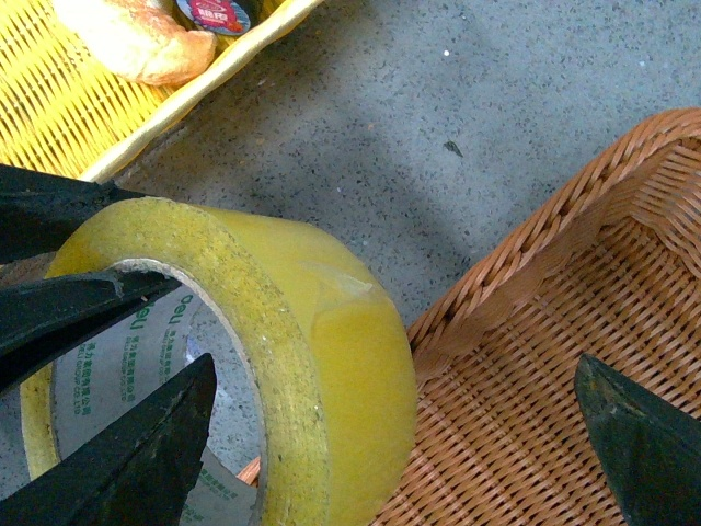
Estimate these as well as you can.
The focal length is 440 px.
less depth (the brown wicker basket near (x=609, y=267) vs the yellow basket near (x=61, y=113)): the brown wicker basket
